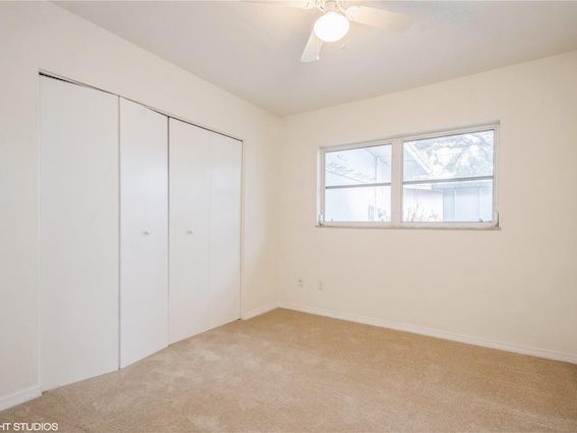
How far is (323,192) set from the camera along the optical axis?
12.2ft

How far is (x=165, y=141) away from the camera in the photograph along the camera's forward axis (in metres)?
2.66

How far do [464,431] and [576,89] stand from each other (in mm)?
2641

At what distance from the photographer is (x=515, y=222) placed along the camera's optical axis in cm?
246

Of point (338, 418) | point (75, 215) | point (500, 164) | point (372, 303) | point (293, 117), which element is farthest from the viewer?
point (293, 117)

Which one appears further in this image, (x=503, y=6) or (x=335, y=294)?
(x=335, y=294)

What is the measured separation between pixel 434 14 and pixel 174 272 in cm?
286

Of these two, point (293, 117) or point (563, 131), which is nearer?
point (563, 131)

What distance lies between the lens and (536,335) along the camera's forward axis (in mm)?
2364

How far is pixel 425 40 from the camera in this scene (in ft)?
7.14

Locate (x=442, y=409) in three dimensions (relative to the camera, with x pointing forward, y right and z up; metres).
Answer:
(1.70, 0.92, -1.15)

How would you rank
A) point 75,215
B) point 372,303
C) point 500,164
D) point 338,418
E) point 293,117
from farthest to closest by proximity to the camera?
point 293,117 > point 372,303 > point 500,164 > point 75,215 > point 338,418

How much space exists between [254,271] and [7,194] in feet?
7.68

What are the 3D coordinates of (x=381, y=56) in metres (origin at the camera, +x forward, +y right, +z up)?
(2.40, 0.78, 1.33)

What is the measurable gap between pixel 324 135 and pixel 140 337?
2.82 m

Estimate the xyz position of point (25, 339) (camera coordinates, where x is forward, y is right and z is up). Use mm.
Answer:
(1855, -1589, -749)

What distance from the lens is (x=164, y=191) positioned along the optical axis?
264cm

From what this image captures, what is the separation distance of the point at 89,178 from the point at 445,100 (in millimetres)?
3130

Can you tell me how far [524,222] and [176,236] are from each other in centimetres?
308

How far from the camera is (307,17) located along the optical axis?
198cm

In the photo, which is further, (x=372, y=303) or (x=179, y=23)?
(x=372, y=303)

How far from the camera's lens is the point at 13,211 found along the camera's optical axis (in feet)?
5.95

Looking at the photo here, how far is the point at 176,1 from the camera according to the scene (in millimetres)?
1902
